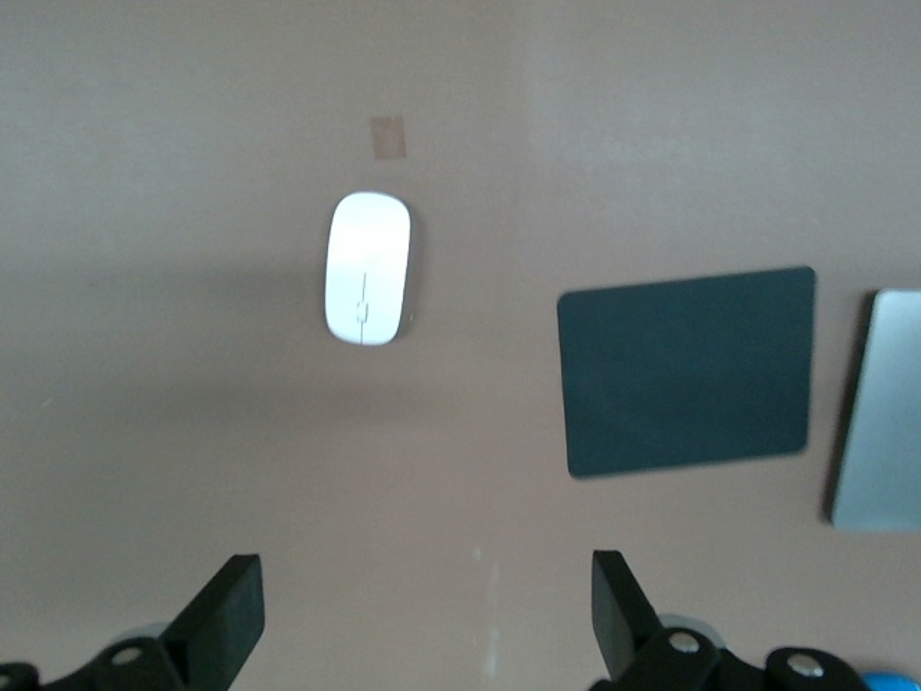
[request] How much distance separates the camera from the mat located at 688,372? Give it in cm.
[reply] It's about 45.6 cm away.
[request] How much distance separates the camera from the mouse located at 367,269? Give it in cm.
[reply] It's about 41.1 cm away.
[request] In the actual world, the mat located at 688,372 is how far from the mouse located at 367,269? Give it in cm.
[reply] Roughly 27.0 cm.
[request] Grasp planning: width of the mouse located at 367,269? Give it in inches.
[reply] 2.3 in
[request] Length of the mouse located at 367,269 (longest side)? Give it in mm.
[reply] Around 115 mm, longest side.
